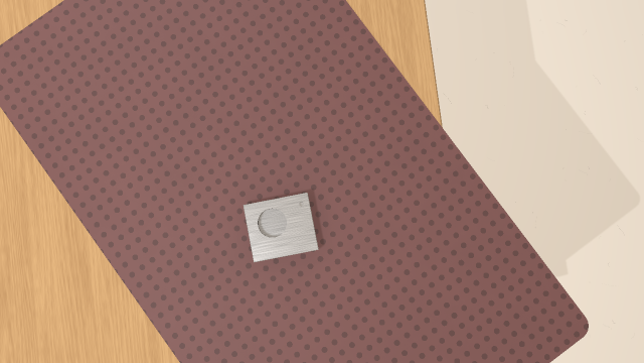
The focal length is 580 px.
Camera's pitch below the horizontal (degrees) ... 86°
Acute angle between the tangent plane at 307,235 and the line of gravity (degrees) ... 90°
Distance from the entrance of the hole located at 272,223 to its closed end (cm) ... 0.8cm
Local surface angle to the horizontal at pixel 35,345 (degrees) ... 0°
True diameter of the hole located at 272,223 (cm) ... 3.2cm
